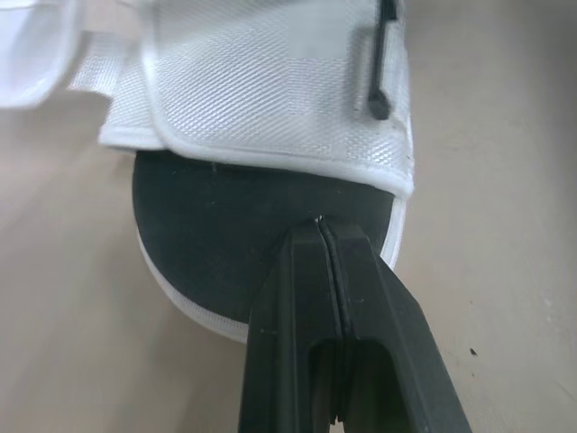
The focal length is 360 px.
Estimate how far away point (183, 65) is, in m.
0.115
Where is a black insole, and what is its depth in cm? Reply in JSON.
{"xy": [213, 221], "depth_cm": 10.1}
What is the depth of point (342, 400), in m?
0.062
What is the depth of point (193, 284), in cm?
10.0
